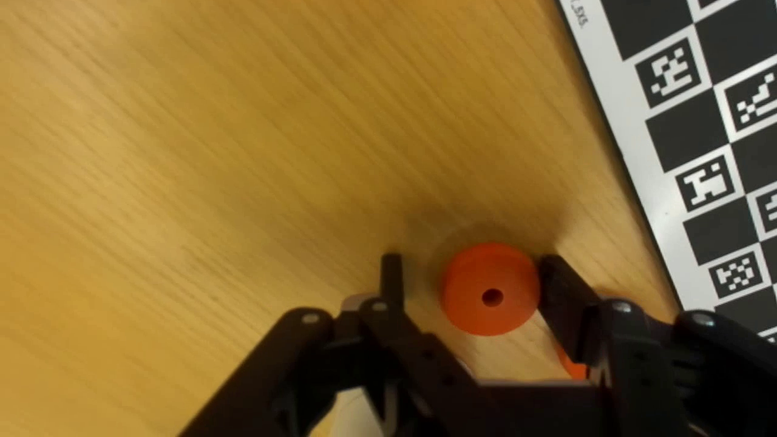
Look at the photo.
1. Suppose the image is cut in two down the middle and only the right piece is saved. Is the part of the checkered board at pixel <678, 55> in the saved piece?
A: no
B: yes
B
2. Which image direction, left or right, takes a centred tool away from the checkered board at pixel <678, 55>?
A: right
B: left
B
